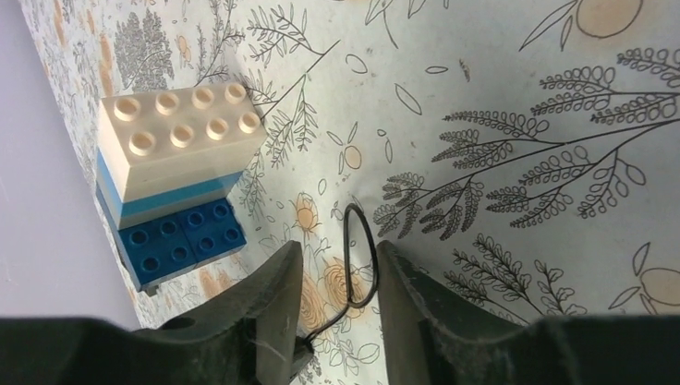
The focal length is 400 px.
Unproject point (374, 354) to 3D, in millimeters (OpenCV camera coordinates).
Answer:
(15, 73, 177)

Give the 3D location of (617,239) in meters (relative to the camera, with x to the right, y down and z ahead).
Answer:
(0.064, 0.011, 0.090)

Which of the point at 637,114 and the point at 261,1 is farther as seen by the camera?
the point at 261,1

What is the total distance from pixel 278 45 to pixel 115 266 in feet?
2.354

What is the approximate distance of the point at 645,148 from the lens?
8.2 centimetres

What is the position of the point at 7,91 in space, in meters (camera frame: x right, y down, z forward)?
(-0.584, -0.177, 0.702)

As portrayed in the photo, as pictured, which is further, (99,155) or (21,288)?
(21,288)

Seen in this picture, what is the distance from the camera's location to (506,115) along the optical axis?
0.102 meters

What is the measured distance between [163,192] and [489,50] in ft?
0.516

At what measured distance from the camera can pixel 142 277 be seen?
0.207m

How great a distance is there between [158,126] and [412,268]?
4.69 inches

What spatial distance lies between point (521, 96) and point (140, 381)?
9.7 cm

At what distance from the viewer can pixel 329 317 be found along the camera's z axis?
19.6 centimetres

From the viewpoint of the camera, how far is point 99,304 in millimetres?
709

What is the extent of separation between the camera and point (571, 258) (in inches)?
3.91

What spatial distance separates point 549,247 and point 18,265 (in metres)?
0.816

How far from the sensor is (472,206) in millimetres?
117

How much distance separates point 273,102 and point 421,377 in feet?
0.459

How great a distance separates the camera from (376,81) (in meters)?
0.132

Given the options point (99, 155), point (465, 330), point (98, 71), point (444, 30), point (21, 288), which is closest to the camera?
point (465, 330)

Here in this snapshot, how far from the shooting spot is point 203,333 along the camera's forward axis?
6.5 centimetres

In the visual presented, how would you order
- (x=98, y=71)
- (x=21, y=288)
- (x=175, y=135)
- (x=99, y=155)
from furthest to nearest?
(x=21, y=288) → (x=98, y=71) → (x=99, y=155) → (x=175, y=135)

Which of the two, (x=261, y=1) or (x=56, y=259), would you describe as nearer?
(x=261, y=1)
